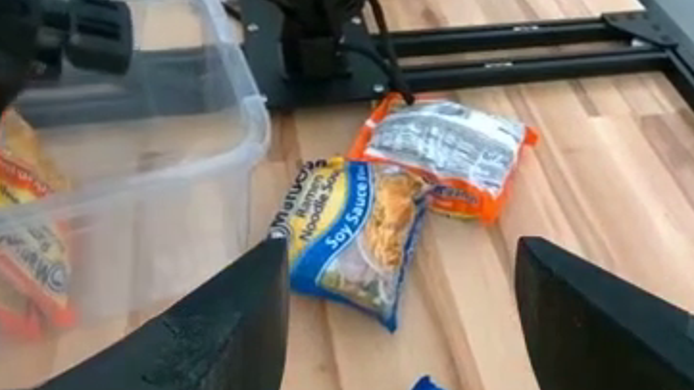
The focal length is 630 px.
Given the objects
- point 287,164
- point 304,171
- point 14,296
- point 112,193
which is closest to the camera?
point 112,193

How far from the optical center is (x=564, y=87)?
0.618 metres

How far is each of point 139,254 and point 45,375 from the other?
109mm

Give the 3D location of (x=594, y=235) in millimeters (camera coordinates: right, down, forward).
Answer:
(200, 32, 504)

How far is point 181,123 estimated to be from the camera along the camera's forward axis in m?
0.563

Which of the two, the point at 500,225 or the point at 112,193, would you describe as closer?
the point at 112,193

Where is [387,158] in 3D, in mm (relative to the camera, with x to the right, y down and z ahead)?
(33, -30, 502)

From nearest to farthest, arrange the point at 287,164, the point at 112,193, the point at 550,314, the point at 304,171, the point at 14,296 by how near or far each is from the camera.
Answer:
1. the point at 550,314
2. the point at 112,193
3. the point at 14,296
4. the point at 304,171
5. the point at 287,164

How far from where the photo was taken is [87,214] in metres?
0.323

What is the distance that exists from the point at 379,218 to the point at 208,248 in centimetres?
12.0

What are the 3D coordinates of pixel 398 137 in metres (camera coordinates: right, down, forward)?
(0.043, -0.048, 0.513)

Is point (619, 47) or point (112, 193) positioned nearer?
point (112, 193)

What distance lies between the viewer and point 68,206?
0.315 metres

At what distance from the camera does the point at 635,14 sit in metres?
0.668

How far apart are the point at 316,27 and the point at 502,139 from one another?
18.7 centimetres

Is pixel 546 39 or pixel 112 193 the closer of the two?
pixel 112 193

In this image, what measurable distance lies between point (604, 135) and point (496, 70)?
119 mm

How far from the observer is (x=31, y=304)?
0.398 meters

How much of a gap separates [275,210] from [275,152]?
2.51 inches

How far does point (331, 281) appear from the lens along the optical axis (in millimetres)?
423

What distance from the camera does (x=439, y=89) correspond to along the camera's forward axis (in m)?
0.603

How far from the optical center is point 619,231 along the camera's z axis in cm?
50.8
